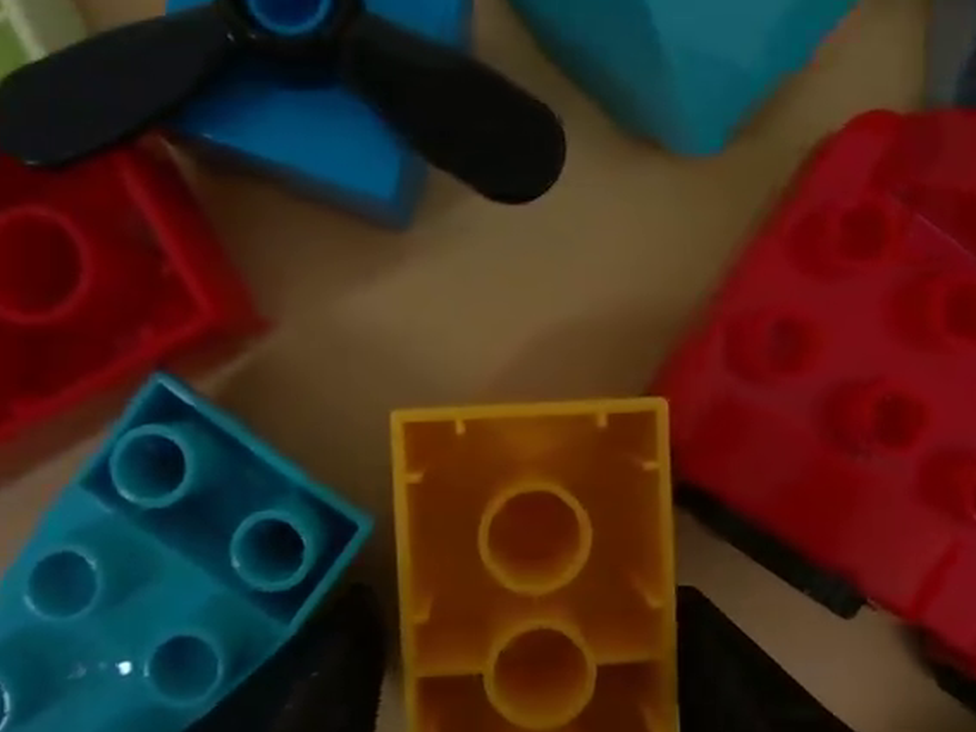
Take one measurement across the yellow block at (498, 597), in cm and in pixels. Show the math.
True span ~ 3.2 cm
Edges: (398, 602), (675, 591)
Span in pixels = sqrt((675 - 398)**2 + (602 - 591)**2) = 277 px
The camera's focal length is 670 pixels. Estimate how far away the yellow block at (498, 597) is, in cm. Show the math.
Depth = focal length * true span / span in pixels = 670 * 3.2 / 277 = 7.7 cm
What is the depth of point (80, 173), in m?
0.081
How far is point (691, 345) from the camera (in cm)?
8.8
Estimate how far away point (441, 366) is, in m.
0.101
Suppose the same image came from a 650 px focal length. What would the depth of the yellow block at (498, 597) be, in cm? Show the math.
Depth = focal length * true span / span in pixels = 650 * 3.2 / 277 = 7.5 cm
